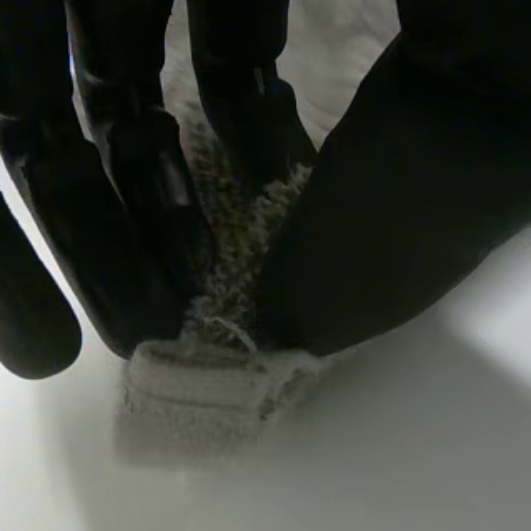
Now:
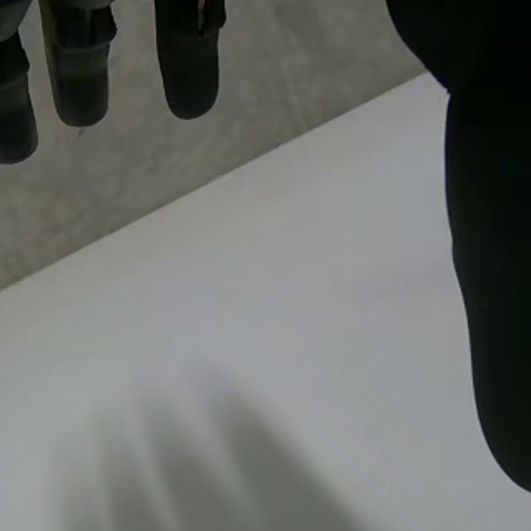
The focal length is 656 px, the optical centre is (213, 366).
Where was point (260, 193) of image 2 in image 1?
out of view
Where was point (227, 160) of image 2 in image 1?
out of view
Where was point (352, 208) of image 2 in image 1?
out of view
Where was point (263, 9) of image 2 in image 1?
out of view
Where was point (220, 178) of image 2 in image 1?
out of view
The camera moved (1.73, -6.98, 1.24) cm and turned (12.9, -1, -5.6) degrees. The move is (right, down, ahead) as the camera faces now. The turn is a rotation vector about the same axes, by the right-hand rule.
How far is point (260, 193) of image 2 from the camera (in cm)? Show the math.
In image 1: out of view, so can't triangulate
Depth ≈ 56.9 cm
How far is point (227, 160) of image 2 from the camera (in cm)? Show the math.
In image 1: out of view, so can't triangulate
Depth ≈ 67.6 cm
